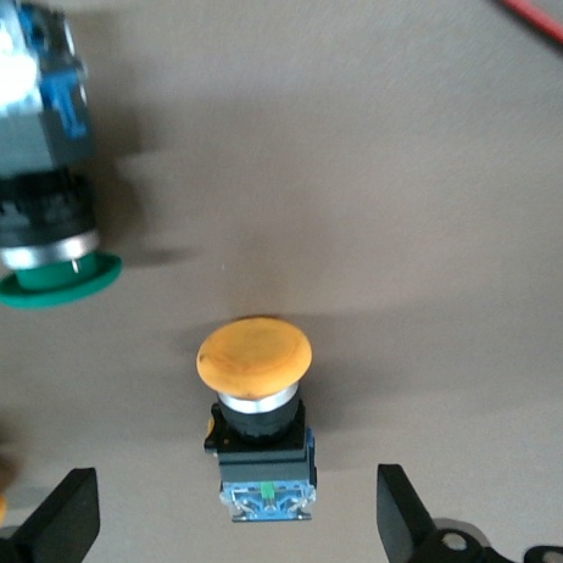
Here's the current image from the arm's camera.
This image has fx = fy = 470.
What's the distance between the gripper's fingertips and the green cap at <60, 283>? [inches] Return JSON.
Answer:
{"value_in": 3}
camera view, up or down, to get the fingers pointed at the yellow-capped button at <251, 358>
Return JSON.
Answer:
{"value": "up"}
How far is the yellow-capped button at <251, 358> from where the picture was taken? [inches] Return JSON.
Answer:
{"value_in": 6}
